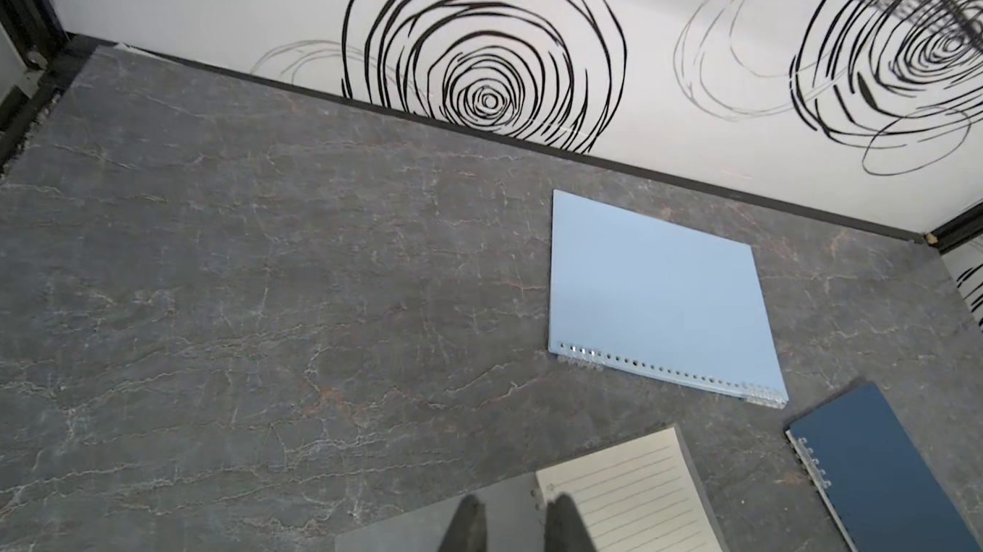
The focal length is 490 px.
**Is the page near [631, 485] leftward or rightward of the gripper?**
For the page near [631, 485], it's right.

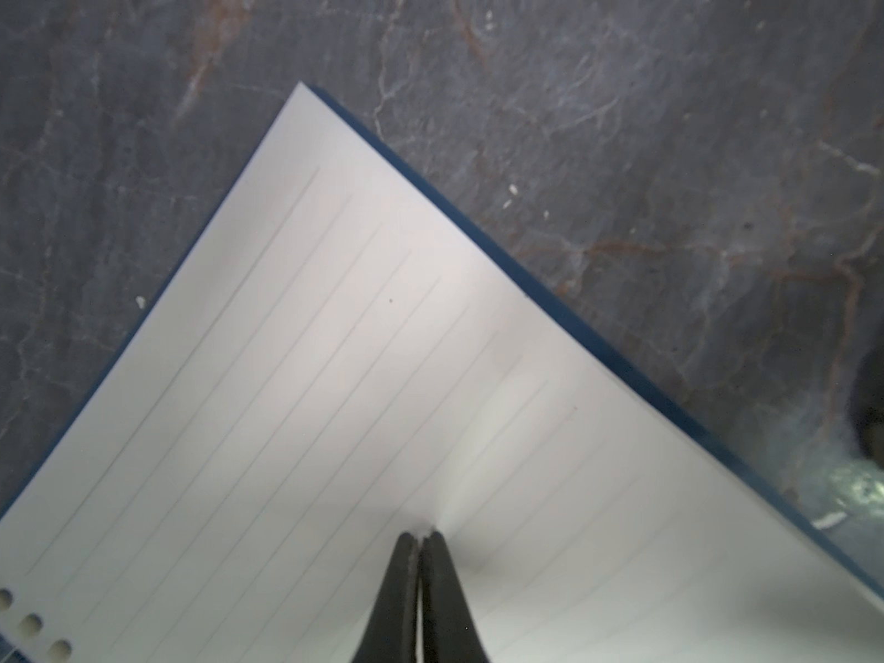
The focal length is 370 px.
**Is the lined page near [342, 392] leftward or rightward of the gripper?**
For the lined page near [342, 392], it's left.

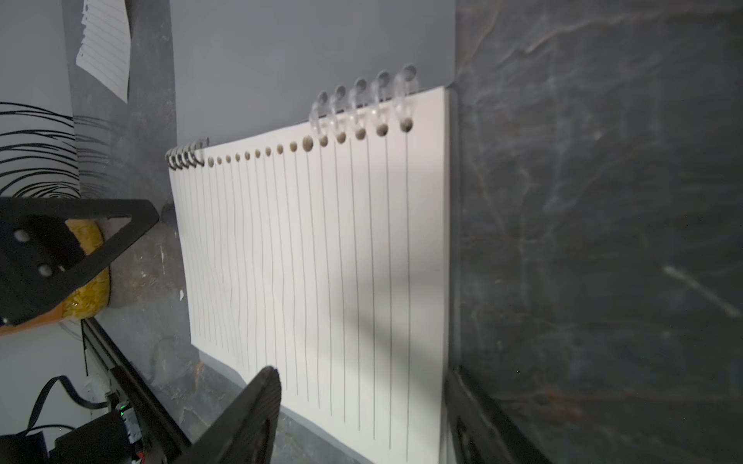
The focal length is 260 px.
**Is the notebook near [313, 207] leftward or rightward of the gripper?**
For the notebook near [313, 207], it's left.

